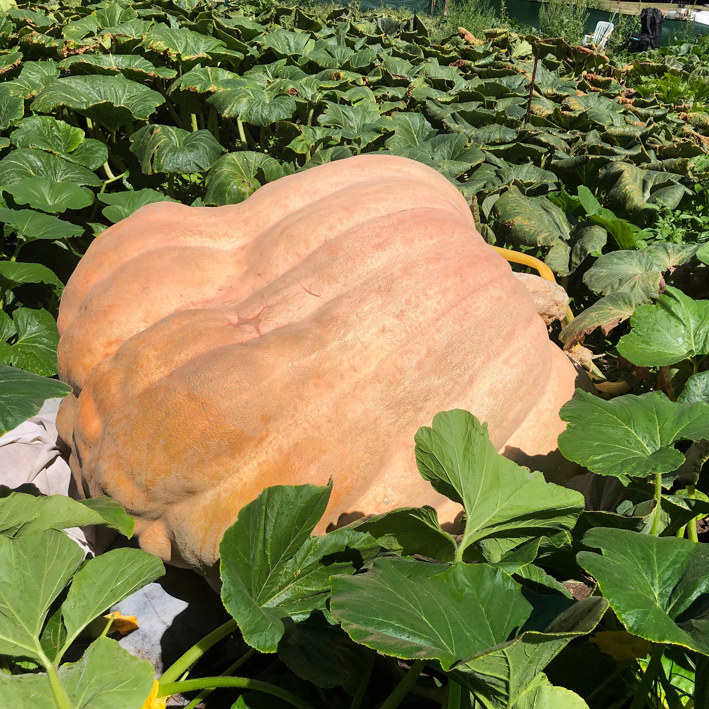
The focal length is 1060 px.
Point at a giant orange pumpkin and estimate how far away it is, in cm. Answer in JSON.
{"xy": [296, 349], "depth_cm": 210.1}
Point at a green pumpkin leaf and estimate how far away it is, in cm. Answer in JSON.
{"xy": [430, 610], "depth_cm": 157.5}
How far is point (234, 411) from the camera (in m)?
2.037
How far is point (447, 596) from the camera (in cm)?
160.2
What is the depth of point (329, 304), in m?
2.204
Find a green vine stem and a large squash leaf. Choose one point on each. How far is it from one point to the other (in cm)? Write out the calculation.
Green vine stem: at (196, 656), depth ≈ 184.6 cm
Large squash leaf: at (281, 560), depth ≈ 181.0 cm
Offset in the image plane ≈ 23.2 cm
Depth offset = 184.6 - 181.0 = 3.6 cm
Distance = sqrt(offset in the image plane^2 + depth offset^2) = sqrt(23.2^2 + 3.6^2) = 23.5 cm
